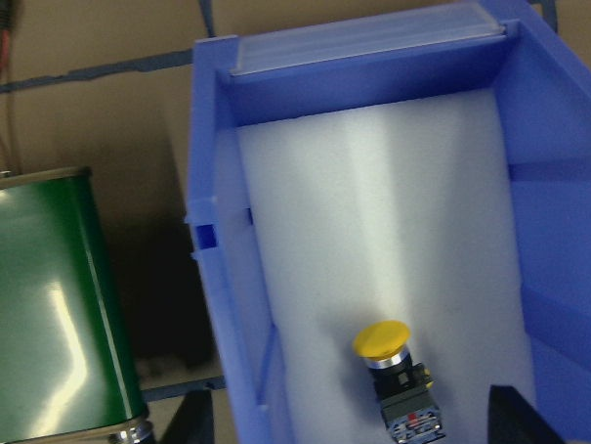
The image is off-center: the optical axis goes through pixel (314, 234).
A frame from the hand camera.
1. Quick one: the yellow button relative to the gripper fingertips, in m, axes x right, y up, z forward?
[0.031, -0.009, 0.128]
2. Please determine the vector pointing from the gripper's fingertips to the white foam, with components in m along the camera axes (x right, y up, z forward).
[0.034, 0.074, 0.144]
